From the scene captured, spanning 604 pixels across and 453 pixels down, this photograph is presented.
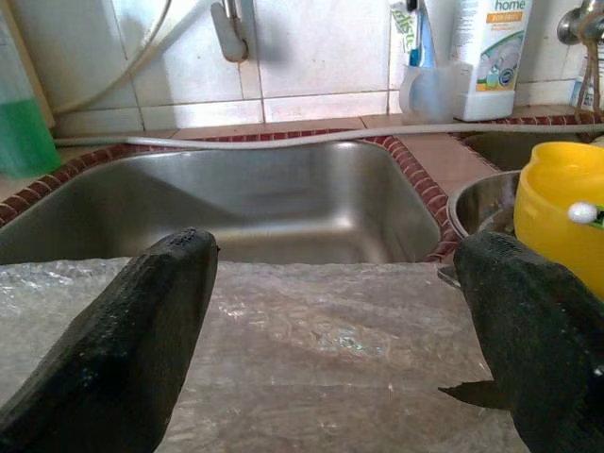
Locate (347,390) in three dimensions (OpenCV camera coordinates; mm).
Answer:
(17, 62, 139)

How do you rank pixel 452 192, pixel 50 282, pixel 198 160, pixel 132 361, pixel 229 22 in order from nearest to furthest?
pixel 132 361
pixel 50 282
pixel 452 192
pixel 229 22
pixel 198 160

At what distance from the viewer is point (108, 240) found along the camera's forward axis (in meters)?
0.496

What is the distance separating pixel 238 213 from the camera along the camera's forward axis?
0.554 meters

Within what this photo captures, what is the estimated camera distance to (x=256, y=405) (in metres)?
0.136

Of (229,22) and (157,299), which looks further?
(229,22)

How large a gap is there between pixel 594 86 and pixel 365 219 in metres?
0.342

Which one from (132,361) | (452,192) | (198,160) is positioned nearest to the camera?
(132,361)

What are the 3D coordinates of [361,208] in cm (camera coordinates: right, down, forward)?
(8.2, -1.8, 51.8)

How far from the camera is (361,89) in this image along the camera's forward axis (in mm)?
557

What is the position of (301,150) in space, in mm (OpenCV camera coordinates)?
(0, -93, 507)

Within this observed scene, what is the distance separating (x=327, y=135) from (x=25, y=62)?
41.0 centimetres

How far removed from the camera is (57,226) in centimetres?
40.9

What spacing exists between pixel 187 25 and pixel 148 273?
1.759 feet

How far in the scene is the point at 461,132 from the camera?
1.528ft

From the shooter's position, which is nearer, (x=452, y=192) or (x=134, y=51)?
(x=452, y=192)

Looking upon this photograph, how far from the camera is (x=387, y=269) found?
8.13 inches

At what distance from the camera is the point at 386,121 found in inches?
21.06

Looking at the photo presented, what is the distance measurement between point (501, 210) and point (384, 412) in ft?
0.574

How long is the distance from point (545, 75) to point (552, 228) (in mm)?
486

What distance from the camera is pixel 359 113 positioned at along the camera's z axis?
0.573 meters

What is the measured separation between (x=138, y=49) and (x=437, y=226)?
0.467 meters

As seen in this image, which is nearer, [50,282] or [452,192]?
[50,282]
